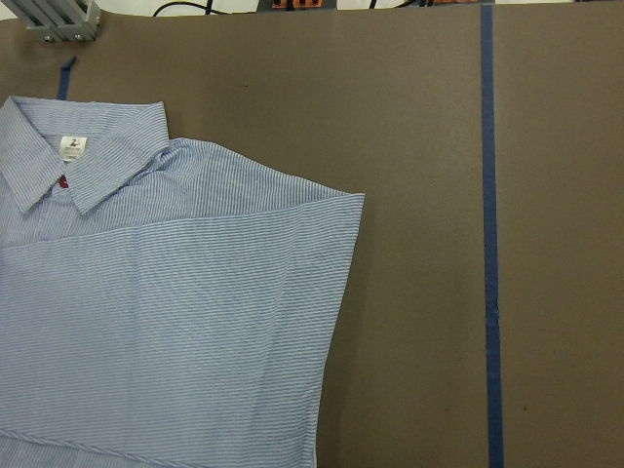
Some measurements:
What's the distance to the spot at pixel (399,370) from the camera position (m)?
0.338 m.
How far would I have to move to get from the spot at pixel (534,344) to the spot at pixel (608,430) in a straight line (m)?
0.072 m.
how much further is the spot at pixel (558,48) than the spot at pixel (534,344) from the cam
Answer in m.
0.058 m.
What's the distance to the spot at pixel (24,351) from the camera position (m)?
0.372 m.
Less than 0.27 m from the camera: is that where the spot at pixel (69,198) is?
No.
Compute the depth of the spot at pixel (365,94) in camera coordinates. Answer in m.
0.400 m.
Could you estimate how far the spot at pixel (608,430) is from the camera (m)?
0.311 m.
